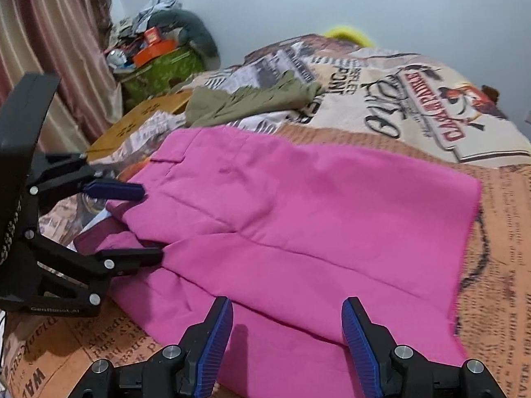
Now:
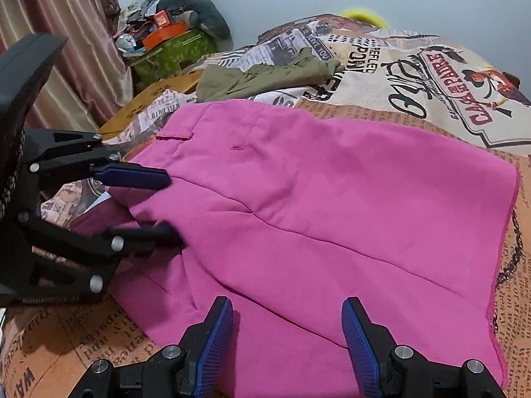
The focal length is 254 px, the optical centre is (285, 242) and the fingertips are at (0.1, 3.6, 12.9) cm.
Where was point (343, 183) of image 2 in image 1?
[318, 202]
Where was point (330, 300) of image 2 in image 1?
[308, 304]
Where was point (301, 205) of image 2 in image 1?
[280, 223]
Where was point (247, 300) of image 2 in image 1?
[238, 305]
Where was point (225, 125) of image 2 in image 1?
[213, 150]
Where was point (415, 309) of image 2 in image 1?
[378, 315]
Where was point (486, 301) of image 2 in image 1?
[447, 304]
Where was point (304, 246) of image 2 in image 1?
[282, 258]
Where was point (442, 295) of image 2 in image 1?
[404, 298]
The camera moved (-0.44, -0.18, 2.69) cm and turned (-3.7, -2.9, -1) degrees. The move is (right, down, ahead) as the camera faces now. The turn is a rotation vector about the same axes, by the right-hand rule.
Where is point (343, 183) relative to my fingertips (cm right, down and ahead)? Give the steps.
Match in image 1: (318, 202)
Lens distortion: too large to triangulate
Depth by eye ≈ 17.9 cm
Right of the camera ≈ 4.2 cm
Down from the camera ≈ -4.3 cm
From the fingertips = (right, down, depth) - fingertips = (4.2, -4.3, 17.9) - (0.1, 3.6, 12.9) = (4.1, -7.9, 5.0) cm
Between the fingers? no
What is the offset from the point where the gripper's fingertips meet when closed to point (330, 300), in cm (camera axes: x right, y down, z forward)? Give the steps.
Match in image 1: (308, 304)
Lens distortion: too large to triangulate
Depth by eye ≈ 12.7 cm
Right of the camera = (x - centre x) · depth / focal length = (330 - 285) · 12.7 / 254 = 2.2 cm
Down from the camera = (y - centre y) · depth / focal length = (300 - 242) · 12.7 / 254 = 2.9 cm
From the fingertips = (right, down, depth) - fingertips = (2.2, 2.9, 12.7) - (0.1, 3.6, 12.9) = (2.1, -0.7, -0.2) cm
Between the fingers? maybe
